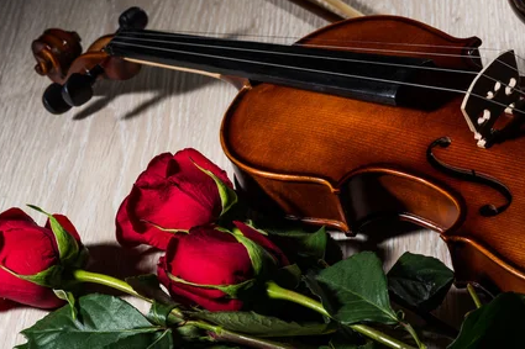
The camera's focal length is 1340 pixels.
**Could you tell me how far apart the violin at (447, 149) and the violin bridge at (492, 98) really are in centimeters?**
3.9cm.

